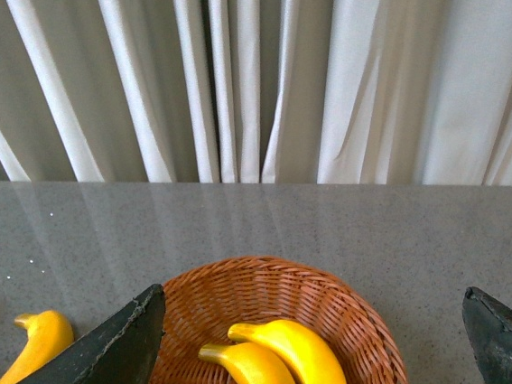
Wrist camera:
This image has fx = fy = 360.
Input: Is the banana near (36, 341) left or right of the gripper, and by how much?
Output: 23.5 cm to the left
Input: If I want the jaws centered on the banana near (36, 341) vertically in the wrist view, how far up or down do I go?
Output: 19.3 cm down
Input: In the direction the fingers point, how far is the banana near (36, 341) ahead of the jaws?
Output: approximately 14.7 cm
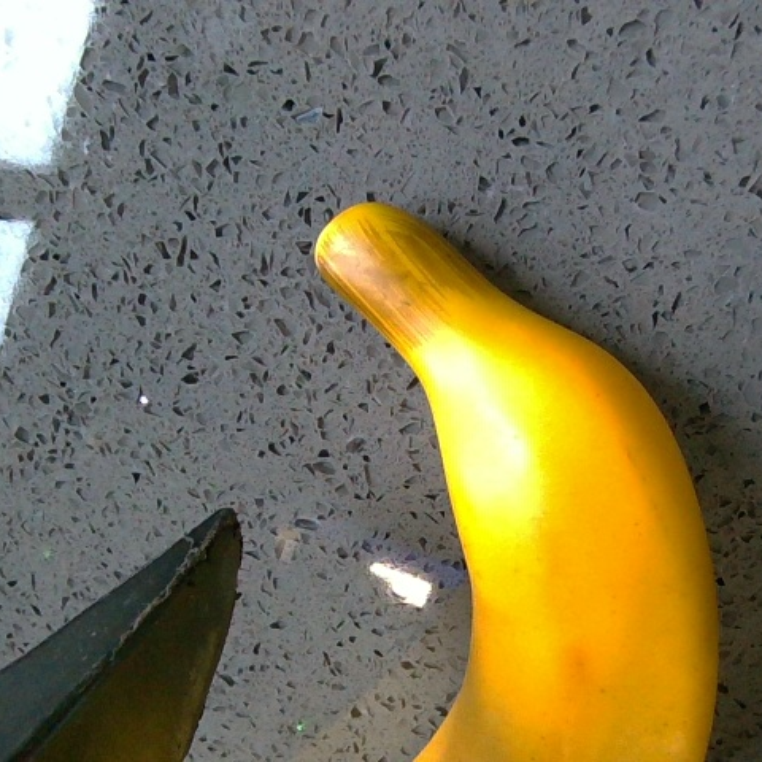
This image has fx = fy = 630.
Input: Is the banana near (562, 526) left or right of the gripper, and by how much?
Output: 0.7 cm to the right
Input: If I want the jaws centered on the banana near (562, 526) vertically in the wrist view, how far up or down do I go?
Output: 1.2 cm up
